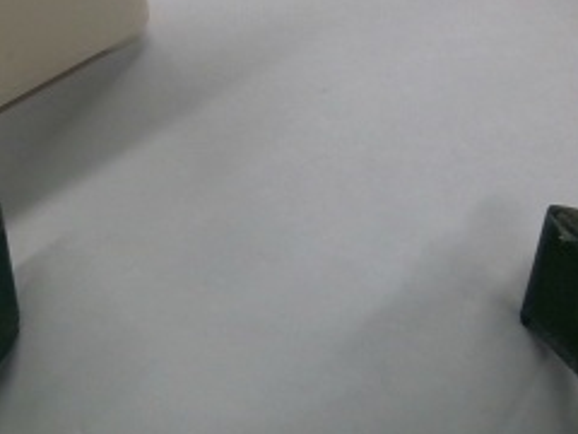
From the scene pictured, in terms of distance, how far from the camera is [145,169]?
107 millimetres

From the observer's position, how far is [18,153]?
95mm

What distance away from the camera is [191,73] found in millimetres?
119

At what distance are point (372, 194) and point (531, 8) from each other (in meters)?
0.069

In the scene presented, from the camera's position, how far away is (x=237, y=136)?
0.370 feet

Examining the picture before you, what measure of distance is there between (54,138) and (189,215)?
0.034m

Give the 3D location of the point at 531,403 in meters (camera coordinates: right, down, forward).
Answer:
(0.038, 0.029, 0.085)

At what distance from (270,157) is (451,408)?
2.32 inches

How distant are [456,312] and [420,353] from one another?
0.010 m

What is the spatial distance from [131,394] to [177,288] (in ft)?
0.068

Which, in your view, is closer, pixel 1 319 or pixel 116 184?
pixel 1 319

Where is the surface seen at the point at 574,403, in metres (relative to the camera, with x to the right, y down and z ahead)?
(0.045, 0.030, 0.086)

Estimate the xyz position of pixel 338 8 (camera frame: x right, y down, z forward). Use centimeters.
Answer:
(1.2, -5.1, 13.2)

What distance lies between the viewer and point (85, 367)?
0.282ft

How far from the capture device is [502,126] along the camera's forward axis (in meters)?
0.109

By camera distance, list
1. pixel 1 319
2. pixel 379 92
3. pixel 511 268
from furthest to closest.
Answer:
pixel 379 92, pixel 511 268, pixel 1 319

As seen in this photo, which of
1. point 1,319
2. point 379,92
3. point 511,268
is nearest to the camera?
point 1,319

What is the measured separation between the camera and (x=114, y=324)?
0.290 ft

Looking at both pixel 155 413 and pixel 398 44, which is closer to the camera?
pixel 155 413

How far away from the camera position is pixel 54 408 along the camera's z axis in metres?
0.084

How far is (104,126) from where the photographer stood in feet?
0.362
